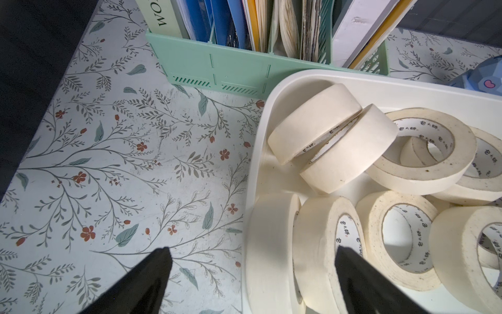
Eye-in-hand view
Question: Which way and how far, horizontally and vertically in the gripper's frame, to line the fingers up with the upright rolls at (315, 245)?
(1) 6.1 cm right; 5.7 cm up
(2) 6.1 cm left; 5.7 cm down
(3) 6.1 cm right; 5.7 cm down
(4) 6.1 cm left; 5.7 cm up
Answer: (3)

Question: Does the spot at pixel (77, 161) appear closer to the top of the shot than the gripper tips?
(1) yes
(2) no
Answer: (1)

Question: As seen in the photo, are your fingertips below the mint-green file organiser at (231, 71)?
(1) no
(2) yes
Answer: (2)

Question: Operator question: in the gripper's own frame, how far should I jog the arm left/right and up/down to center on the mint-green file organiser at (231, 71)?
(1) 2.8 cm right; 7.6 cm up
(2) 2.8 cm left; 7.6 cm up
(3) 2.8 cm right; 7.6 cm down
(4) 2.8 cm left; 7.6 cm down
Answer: (2)

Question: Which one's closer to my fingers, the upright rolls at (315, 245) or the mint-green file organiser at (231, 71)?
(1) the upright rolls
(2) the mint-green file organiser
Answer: (1)

